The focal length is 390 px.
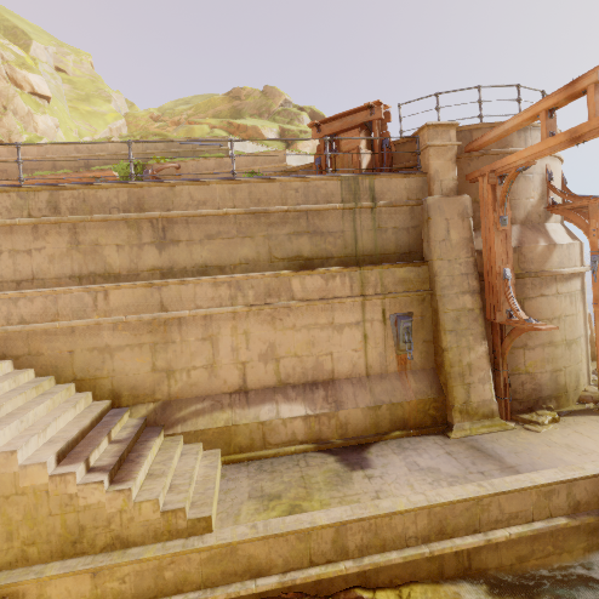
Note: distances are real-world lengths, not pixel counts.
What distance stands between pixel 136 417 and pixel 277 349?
3.15 meters

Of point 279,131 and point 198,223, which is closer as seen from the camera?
point 198,223

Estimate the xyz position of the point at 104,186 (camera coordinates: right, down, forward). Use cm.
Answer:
(-404, -238, 805)

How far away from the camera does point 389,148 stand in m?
9.91

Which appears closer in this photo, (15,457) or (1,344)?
(15,457)

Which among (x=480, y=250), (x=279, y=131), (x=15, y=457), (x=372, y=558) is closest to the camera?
(x=15, y=457)

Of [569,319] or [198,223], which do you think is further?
[569,319]

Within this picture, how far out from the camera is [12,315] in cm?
783

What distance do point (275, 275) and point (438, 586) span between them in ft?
20.0

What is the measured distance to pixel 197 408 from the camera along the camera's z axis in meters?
8.33

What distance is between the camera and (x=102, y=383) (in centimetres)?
817

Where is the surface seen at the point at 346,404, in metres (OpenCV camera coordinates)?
(1.02, 2.25, 8.57)

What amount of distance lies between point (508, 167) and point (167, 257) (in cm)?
745

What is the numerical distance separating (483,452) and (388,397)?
2.09 metres

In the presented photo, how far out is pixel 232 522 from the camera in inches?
247

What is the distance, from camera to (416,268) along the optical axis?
353 inches

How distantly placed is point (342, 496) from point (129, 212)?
6863 millimetres

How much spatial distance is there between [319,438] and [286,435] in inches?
27.9

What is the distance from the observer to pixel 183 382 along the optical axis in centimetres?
839

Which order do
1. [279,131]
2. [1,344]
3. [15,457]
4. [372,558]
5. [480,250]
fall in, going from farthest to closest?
[279,131], [480,250], [1,344], [372,558], [15,457]

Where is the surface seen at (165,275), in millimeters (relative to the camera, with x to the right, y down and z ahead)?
(-2866, -535, 8371)

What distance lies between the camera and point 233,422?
8.22 m

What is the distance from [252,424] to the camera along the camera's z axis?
824 cm
